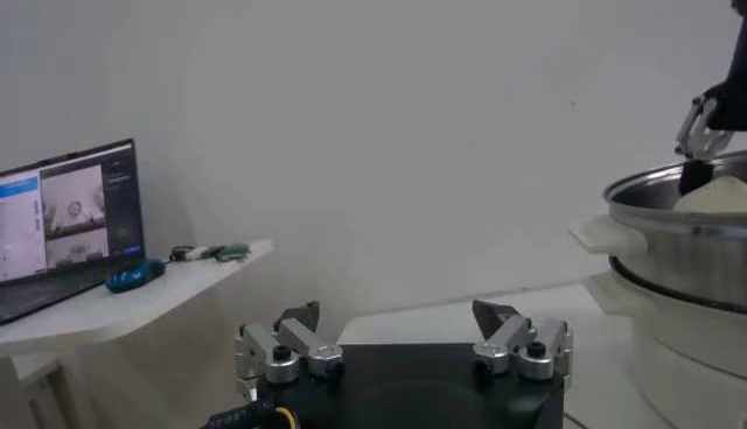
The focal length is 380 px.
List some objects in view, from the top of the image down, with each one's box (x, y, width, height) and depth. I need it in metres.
laptop: [0, 140, 145, 184], 0.743 m
stainless steel steamer pot: [571, 152, 176, 162], 0.282 m
green small object: [215, 244, 36, 18], 0.591 m
blue computer mouse: [105, 259, 61, 34], 0.507 m
white electric cooker: [586, 272, 161, 157], 0.313 m

